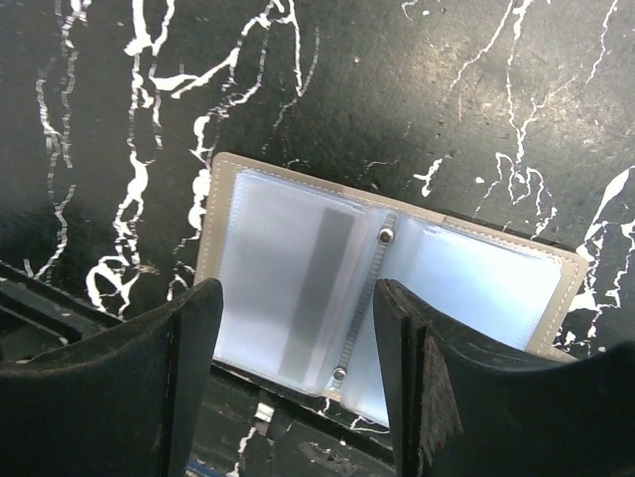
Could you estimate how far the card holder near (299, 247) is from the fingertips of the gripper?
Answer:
~33 millimeters
